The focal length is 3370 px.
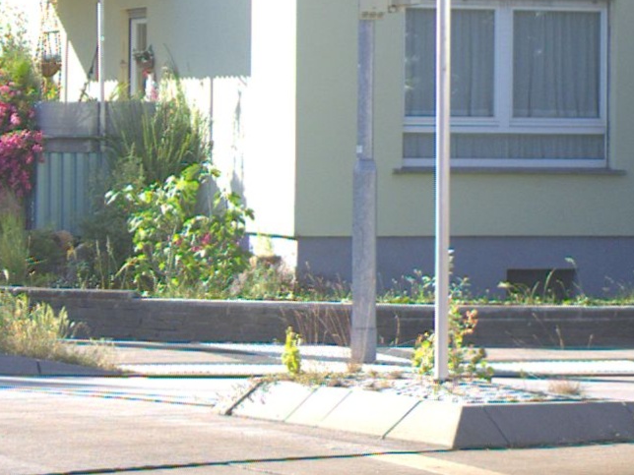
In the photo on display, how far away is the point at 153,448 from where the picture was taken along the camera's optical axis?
14.4 m

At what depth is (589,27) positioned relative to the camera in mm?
31094

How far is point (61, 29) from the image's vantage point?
124 ft

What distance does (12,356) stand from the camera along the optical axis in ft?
67.5

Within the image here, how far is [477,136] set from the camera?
30.7 meters

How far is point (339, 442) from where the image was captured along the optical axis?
1487 centimetres

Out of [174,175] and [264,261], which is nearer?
[264,261]

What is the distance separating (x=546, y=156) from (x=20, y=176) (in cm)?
517

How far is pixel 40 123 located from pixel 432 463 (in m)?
18.9

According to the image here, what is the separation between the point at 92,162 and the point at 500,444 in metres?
18.2

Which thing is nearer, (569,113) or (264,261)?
(264,261)

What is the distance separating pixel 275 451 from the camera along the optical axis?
14.4 metres

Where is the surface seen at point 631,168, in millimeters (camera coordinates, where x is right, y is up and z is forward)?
(2868, 627, 31128)

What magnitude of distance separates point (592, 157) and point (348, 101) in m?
2.53

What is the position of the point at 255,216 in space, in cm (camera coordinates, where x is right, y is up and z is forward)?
(-49, 17, 2668)

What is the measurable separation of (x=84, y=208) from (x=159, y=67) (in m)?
2.67

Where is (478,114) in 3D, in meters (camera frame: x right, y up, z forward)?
(1.46, 1.11, 30.71)

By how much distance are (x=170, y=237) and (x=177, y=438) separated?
14422mm

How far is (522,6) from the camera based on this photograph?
30765mm

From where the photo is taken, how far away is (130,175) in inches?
1162
